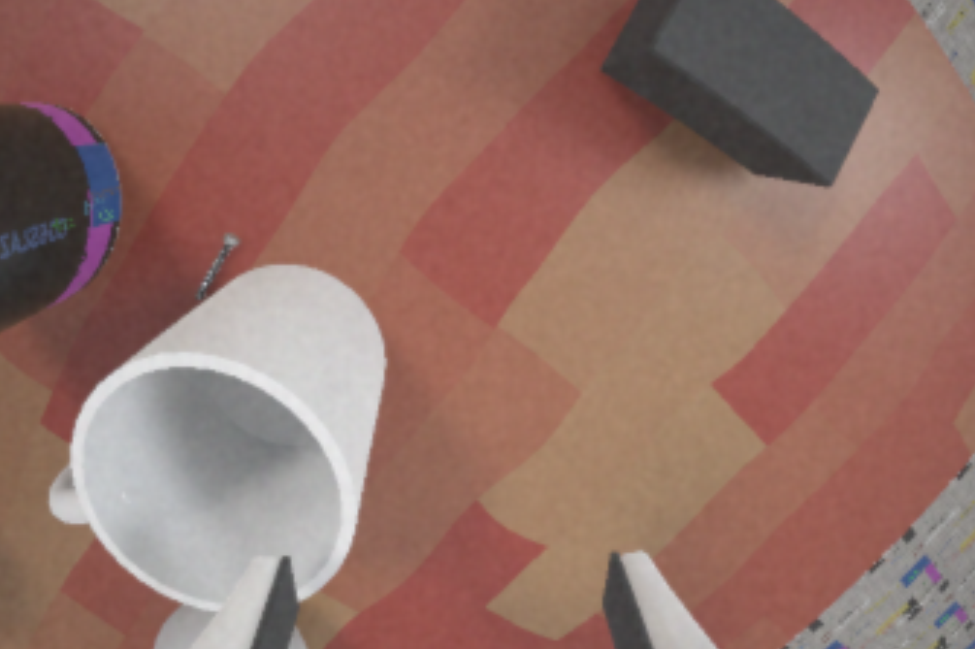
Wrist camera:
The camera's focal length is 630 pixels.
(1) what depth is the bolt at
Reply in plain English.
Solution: Relative to the camera, the bolt sits at a depth of 19.8 cm.
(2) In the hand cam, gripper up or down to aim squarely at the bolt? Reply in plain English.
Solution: Seen from the hand camera, aiming at the bolt calls for a shift up.
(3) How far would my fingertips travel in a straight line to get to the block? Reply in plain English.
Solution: From the end effector fingertips to the block it is 14.5 cm.
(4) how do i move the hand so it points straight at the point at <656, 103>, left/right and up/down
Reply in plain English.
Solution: Lining the jaws up with the point at <656, 103> requires a translation of 6.7 cm to the right and 10.0 cm up.
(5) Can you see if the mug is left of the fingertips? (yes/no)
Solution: Yes
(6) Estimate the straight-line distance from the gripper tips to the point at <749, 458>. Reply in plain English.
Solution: Straight-line range from the fingertips to the point at <749, 458>: 16.9 cm.
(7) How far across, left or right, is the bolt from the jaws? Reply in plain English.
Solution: The arm's lateral step to align the jaws with the bolt is 7.3 cm to the left.
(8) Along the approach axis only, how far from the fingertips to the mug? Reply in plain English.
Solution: The forward distance from the fingertips along the approach axis to the mug is 8.8 cm.
